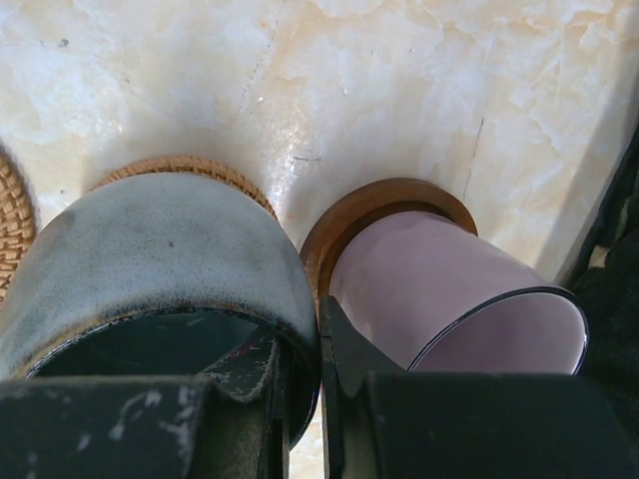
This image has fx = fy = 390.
> From this vantage point, how far off is pixel (561, 95)?
A: 17.3 in
B: 12.0 in
C: 24.8 in
D: 8.4 in
D
> I want to know how far pixel (163, 346) is from pixel (178, 216).
A: 2.7 in
B: 5.7 in
C: 25.1 in
D: 11.9 in
A
> Guess how far pixel (587, 262) is from the lens.
A: 22.4 in
B: 10.5 in
B
> Camera distance of pixel (237, 122)?
A: 6.7 in
B: 13.7 in
A
